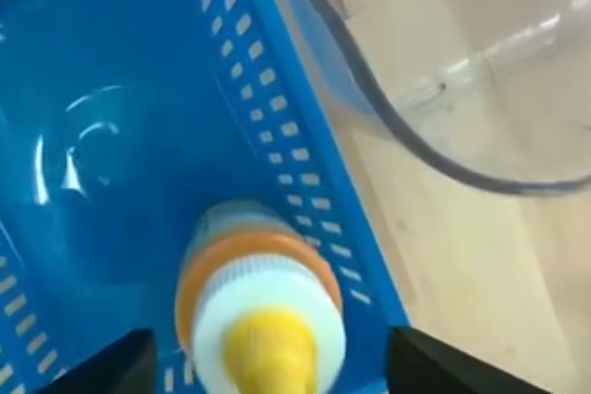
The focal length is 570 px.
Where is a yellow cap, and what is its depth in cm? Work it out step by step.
Position in the image: (271, 351)
Edge pixels: (227, 371), (316, 371)
Apparent size = 316 - 227 = 89 px
True size ≈ 1.4 cm
Depth = focal length * true size / apparent size = 570 * 1.4 / 89 = 9.0 cm
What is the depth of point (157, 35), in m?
0.178
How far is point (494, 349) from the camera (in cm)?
20.5
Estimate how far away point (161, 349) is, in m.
0.199
